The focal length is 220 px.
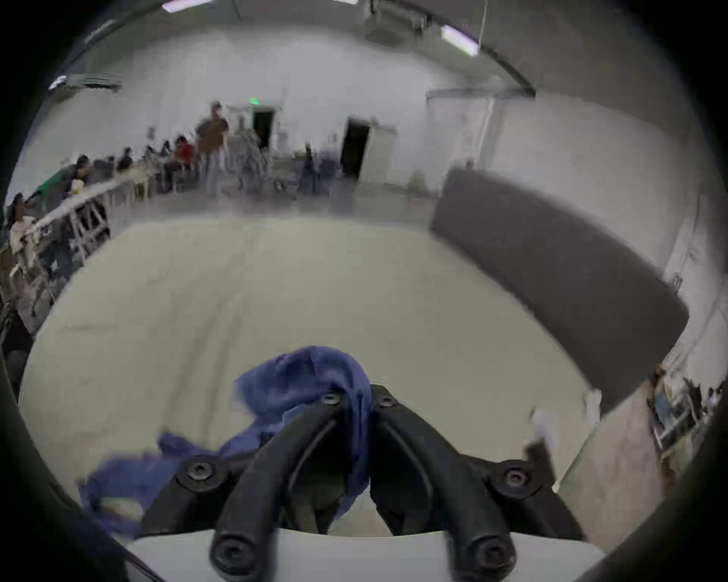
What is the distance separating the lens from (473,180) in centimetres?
100.1

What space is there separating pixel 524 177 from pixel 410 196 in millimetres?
3851

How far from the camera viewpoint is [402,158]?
20.820ft

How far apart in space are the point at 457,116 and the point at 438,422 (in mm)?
8964

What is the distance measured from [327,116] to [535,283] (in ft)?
22.377

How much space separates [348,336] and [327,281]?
0.211 meters

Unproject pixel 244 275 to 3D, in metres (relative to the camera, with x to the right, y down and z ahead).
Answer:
(-0.352, -0.049, 0.571)

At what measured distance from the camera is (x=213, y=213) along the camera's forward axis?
216.9 cm

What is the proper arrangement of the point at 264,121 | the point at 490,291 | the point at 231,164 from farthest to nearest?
1. the point at 264,121
2. the point at 231,164
3. the point at 490,291

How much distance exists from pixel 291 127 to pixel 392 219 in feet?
15.715

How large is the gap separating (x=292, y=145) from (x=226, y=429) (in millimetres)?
6962

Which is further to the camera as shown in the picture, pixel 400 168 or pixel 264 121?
pixel 400 168

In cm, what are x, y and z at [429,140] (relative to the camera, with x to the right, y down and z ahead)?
(225.6, -527.5, 607.8)

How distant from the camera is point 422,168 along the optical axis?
6738 mm

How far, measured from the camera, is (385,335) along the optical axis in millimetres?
505

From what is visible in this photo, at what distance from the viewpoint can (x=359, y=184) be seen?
16.639ft

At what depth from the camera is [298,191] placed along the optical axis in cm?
344.9

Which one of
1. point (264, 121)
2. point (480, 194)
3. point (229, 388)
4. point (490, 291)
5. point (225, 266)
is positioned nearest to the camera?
point (229, 388)

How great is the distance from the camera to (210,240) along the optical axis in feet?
2.262

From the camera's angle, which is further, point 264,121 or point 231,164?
point 264,121

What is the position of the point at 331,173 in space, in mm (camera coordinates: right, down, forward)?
(-890, -3226, 5268)

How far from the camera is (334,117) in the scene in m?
4.958

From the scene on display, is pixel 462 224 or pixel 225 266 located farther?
pixel 462 224
